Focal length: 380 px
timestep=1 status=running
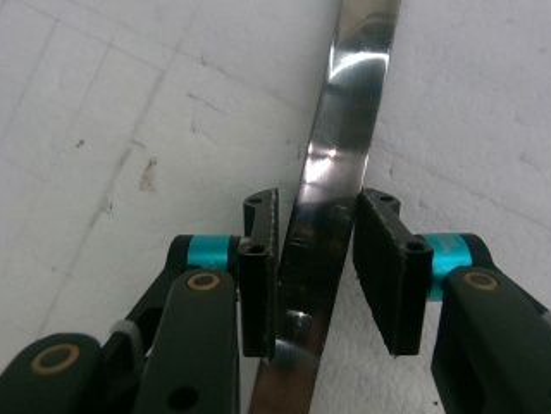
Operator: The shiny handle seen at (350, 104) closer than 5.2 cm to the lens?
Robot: No
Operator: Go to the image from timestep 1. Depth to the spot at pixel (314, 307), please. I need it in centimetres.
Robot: 8.6 cm
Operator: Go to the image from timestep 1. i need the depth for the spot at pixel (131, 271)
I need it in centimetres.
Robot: 11.9 cm
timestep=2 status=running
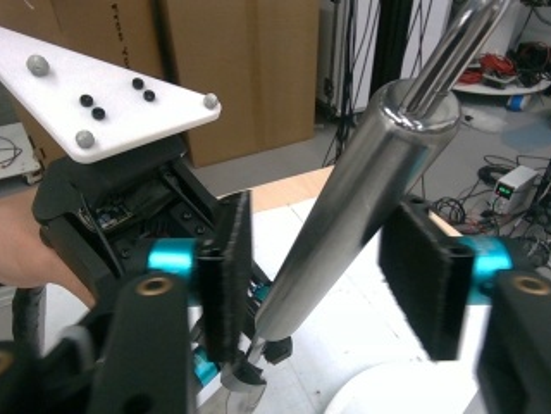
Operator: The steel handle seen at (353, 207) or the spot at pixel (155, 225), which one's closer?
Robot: The steel handle seen at (353, 207)
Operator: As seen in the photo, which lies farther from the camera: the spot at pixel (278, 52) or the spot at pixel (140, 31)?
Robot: The spot at pixel (278, 52)
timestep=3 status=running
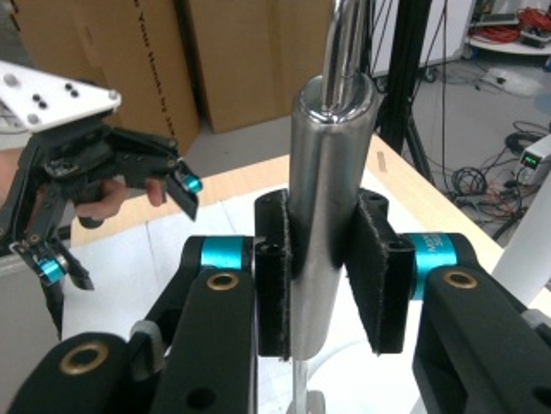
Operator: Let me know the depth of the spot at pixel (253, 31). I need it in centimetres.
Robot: 172.6 cm
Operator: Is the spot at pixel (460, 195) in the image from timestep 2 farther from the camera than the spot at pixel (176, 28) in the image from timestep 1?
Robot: Yes
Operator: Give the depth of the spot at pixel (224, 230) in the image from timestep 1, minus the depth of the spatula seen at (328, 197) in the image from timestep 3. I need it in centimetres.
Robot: 3.0 cm
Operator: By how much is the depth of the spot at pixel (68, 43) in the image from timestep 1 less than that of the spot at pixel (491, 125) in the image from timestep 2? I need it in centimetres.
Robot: 230.6 cm
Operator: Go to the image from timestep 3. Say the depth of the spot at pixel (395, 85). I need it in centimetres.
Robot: 138.2 cm
